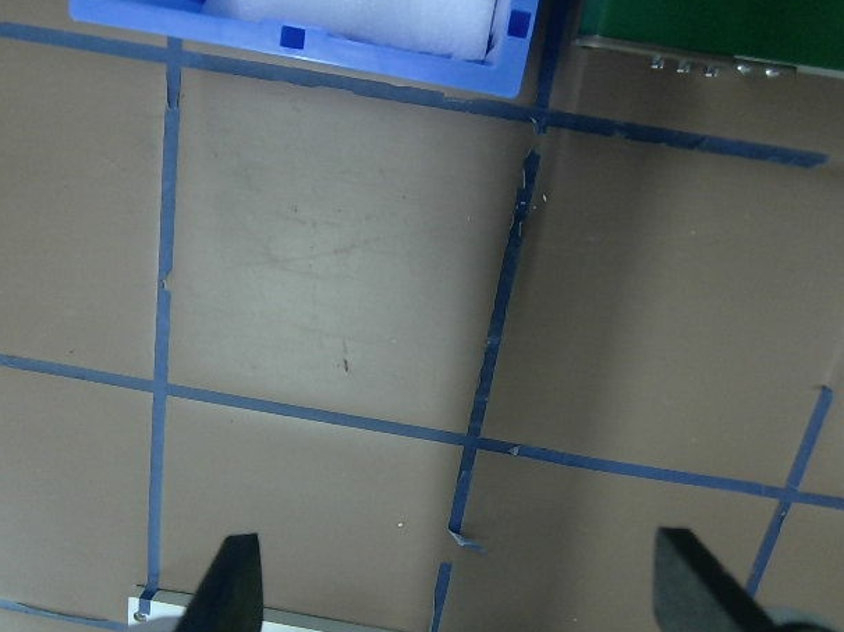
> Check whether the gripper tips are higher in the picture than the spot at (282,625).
Yes
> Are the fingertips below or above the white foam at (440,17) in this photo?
Below
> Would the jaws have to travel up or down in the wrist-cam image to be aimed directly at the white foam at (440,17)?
Up
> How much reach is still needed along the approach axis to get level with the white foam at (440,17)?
23.4 centimetres
